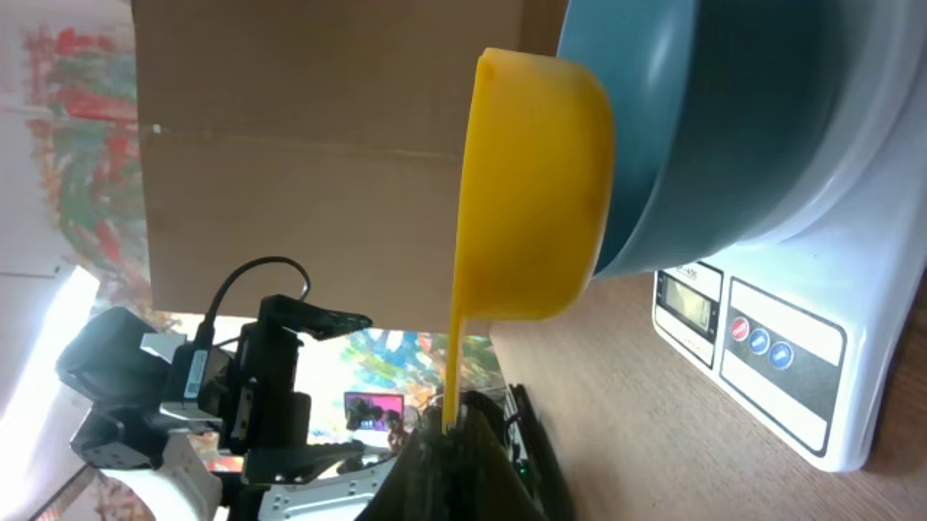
* **EE-frame vertical error the yellow plastic scoop near (539, 154):** 5.0 cm up
* **hand lateral shift for the yellow plastic scoop near (539, 154):** 1.7 cm right
* **the yellow plastic scoop near (539, 154) distance along gripper axis:** 2.7 cm
